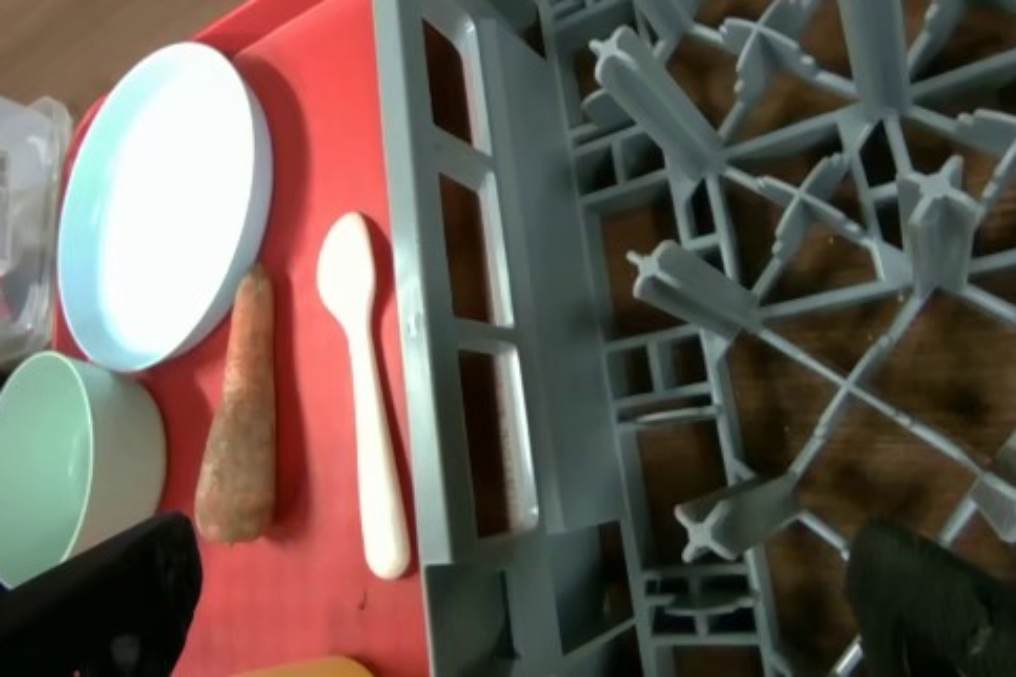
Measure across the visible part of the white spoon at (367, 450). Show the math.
Physical span ≈ 15.4 cm
Opposite edges: (339, 219), (383, 577)
Span in the image = √((383 − 339)² + (577 − 219)²) = 361 px
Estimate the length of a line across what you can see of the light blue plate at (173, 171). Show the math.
Physical span ≈ 18.1 cm
Opposite edges: (125, 370), (206, 46)
Span in the image = √((206 − 125)² + (370 − 46)²) = 334 px
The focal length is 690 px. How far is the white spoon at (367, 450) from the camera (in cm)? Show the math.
Distance from the camera = focal length × physical span ÷ span in the image = 690 × 15.4 ÷ 361 = 29.4 cm
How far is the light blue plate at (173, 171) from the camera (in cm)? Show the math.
Distance from the camera = focal length × physical span ÷ span in the image = 690 × 18.1 ÷ 334 = 37.4 cm
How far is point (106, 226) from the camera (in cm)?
41.6
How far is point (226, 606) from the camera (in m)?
0.32
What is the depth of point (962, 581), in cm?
7.2
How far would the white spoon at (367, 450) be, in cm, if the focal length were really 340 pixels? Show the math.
Distance from the camera = focal length × physical span ÷ span in the image = 340 × 15.4 ÷ 361 = 14.5 cm
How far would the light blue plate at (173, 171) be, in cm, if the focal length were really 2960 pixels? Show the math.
Distance from the camera = focal length × physical span ÷ span in the image = 2960 × 18.1 ÷ 334 = 160.4 cm
